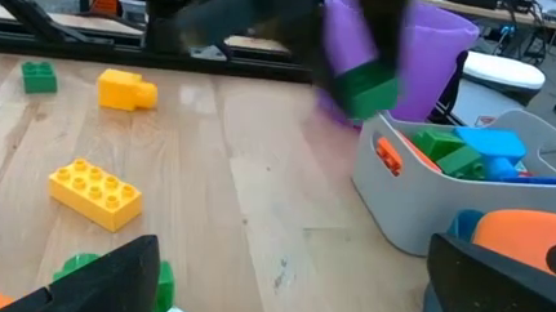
In a depth image where larger numbers mean farther from the camera, which would have the larger value, the green brick seen at 36,71 or the yellow brick seen at 85,188?
(a) the yellow brick (b) the green brick
b
To bring the green brick seen at 36,71 to the middle of the view, should the viewport pan right or left?
(a) right (b) left
b
